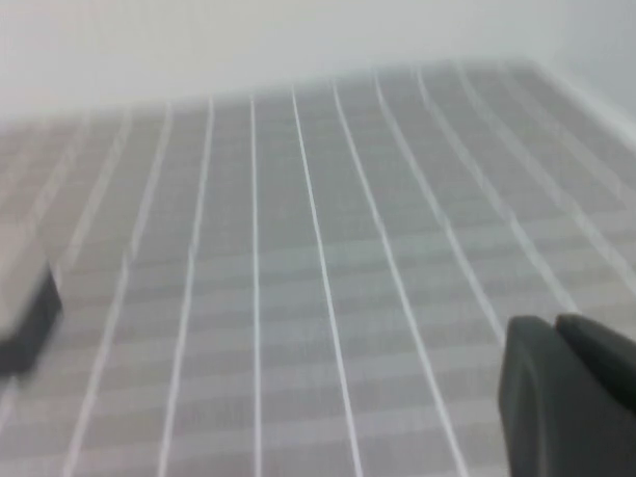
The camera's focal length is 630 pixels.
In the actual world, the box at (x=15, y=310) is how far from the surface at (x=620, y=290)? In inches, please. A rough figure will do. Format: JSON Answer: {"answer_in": 14}
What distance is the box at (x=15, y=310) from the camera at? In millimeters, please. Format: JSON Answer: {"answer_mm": 350}
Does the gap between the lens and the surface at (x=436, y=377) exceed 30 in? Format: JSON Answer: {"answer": false}
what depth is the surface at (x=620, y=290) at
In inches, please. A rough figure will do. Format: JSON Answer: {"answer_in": 15}
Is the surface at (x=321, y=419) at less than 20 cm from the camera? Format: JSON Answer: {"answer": false}
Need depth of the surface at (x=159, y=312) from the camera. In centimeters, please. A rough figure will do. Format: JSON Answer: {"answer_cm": 39}
